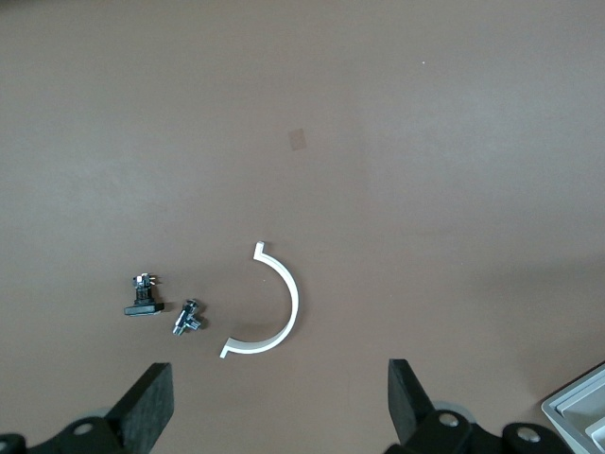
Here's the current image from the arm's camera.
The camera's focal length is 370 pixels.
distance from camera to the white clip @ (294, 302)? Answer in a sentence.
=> Measured from the camera, the white clip @ (294, 302) is 56.9 cm away.
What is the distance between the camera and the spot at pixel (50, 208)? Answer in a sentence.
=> The depth of the spot at pixel (50, 208) is 59.4 cm.
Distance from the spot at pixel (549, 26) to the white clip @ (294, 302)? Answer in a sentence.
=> The actual distance between the white clip @ (294, 302) and the spot at pixel (549, 26) is close to 54.5 cm.
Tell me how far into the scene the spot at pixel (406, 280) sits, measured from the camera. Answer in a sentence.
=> Measured from the camera, the spot at pixel (406, 280) is 56.7 cm away.
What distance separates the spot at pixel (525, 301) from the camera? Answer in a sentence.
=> Looking through the camera, the spot at pixel (525, 301) is about 55.8 cm away.
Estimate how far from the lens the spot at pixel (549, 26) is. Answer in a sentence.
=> From the lens, the spot at pixel (549, 26) is about 51.7 cm away.
